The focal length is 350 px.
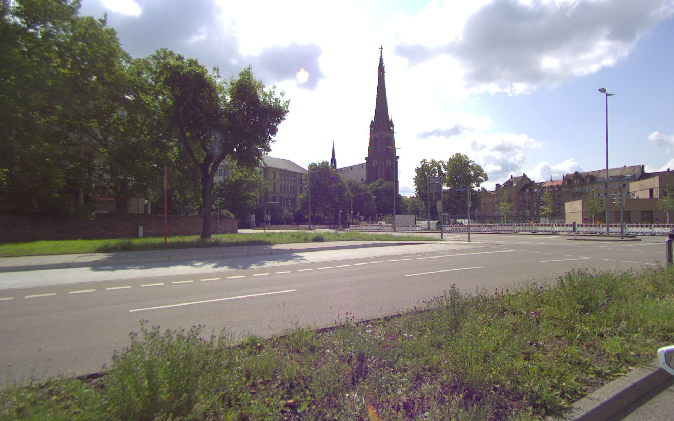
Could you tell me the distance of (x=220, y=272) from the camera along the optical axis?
10128mm

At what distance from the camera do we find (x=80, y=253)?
517 inches

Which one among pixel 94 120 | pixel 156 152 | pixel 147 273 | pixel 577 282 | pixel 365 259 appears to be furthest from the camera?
pixel 94 120

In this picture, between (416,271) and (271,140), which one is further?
(271,140)

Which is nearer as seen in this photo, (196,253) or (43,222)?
(196,253)

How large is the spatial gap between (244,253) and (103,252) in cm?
531

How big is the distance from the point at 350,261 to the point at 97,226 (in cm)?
2981

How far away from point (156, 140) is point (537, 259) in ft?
106

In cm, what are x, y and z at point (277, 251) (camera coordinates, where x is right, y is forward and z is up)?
(-272, 1516, -162)

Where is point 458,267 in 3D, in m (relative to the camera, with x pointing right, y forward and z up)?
(3.26, 9.47, -1.44)

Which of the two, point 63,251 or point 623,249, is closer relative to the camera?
point 63,251

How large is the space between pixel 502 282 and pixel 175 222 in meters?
38.8

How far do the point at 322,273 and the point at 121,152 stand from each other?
89.3ft

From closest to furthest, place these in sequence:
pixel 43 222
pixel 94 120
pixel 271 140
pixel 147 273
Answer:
pixel 147 273, pixel 271 140, pixel 43 222, pixel 94 120

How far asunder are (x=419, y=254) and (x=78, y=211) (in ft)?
92.6

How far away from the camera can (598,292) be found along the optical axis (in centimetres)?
541

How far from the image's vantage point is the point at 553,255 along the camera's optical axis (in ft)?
41.4

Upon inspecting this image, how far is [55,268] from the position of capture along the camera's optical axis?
10823 mm

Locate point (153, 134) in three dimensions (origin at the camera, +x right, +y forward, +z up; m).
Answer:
(-17.05, 31.65, 6.94)

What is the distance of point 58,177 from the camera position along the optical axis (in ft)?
85.5

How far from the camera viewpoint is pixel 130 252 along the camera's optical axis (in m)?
13.3

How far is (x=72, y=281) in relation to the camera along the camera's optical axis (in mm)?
8926

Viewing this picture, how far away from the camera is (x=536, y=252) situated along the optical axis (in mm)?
13767
